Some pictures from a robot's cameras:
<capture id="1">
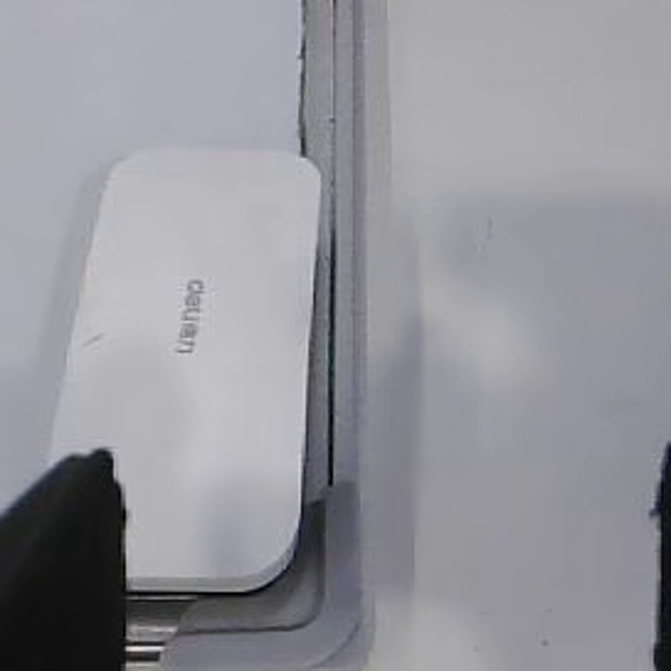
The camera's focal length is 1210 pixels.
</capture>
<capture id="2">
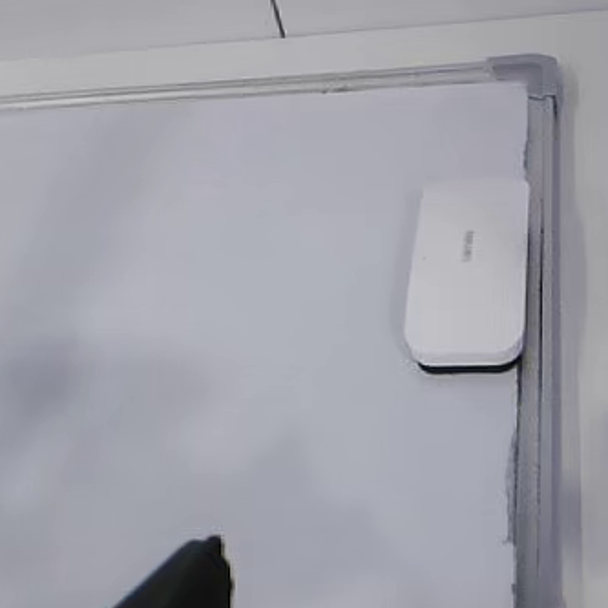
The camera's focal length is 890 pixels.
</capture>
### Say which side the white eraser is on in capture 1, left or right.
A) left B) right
A)

